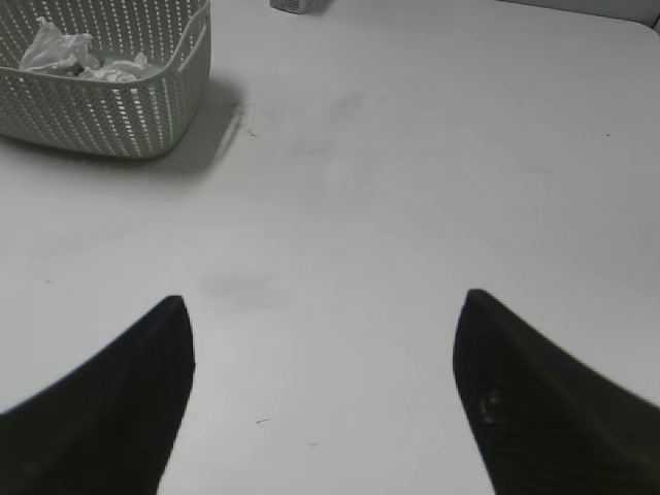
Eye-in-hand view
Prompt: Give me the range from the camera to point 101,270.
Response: 35.1 cm

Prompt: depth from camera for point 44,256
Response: 35.6 cm

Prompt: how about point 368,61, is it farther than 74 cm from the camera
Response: No

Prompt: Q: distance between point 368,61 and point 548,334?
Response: 31.2 cm

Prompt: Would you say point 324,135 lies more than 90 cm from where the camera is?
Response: No

